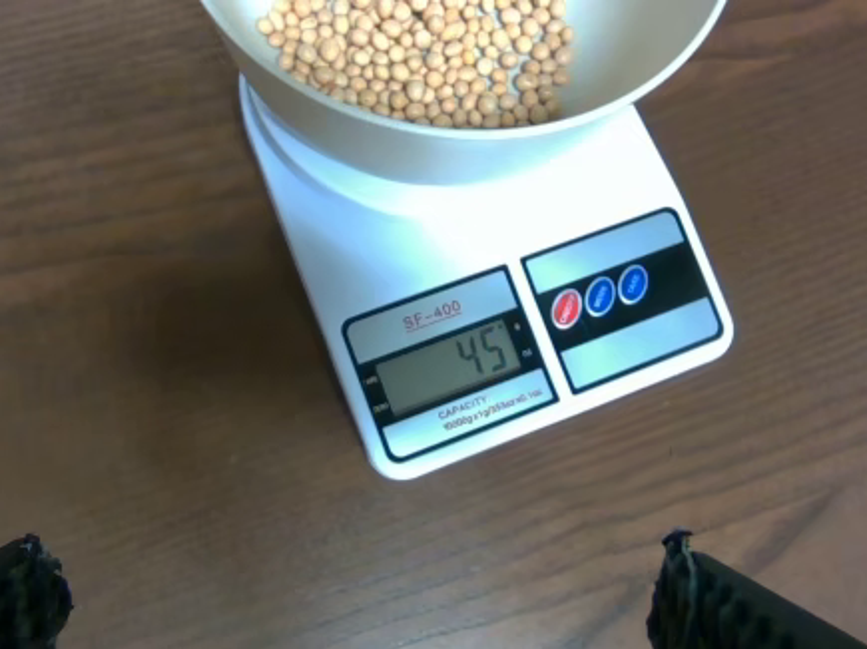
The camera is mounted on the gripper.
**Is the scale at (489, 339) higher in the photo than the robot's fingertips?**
yes

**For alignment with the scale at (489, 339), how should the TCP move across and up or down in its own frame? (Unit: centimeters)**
right 4.7cm; down 2.7cm

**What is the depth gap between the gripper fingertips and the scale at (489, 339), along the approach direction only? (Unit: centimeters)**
14.9cm

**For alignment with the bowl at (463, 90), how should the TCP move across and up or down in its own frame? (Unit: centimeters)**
right 3.6cm; up 5.7cm

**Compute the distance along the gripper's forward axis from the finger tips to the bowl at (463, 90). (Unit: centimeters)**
18.3cm

